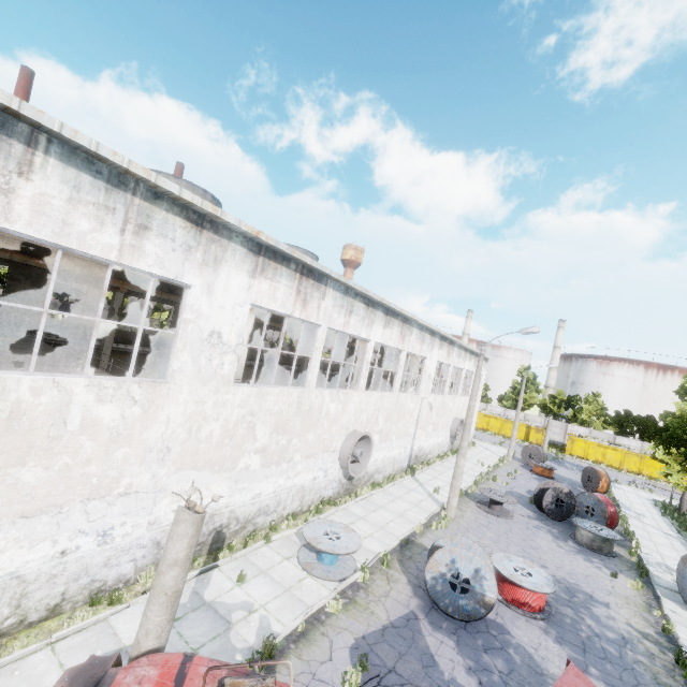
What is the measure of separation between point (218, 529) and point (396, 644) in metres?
6.10

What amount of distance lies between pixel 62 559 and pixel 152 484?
216cm

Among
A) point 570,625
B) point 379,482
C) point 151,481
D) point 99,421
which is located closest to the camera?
point 99,421

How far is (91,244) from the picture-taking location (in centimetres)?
714

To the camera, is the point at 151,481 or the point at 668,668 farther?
the point at 668,668

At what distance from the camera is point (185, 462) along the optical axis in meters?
9.70

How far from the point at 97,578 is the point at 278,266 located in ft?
31.3

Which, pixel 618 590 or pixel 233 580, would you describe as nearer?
pixel 233 580

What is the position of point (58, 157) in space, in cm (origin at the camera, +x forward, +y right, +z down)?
(650, -540, -353)

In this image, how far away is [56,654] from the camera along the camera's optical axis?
689 cm

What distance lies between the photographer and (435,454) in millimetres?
28703

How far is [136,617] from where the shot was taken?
8039mm

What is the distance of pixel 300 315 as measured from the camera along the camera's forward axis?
41.4ft

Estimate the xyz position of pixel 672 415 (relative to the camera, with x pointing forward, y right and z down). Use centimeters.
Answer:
(2827, 2707, 596)

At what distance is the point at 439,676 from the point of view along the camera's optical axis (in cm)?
822

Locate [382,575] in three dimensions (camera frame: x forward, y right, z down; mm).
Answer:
(11633, 1327, 7870)

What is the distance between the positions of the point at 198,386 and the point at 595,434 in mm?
58642

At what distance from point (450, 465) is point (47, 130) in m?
29.3

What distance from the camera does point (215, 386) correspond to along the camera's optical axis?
10133mm

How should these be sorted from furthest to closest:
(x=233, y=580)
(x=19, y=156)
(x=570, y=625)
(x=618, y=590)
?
(x=618, y=590)
(x=570, y=625)
(x=233, y=580)
(x=19, y=156)

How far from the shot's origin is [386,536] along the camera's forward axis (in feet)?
47.1

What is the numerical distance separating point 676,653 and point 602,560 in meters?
6.40
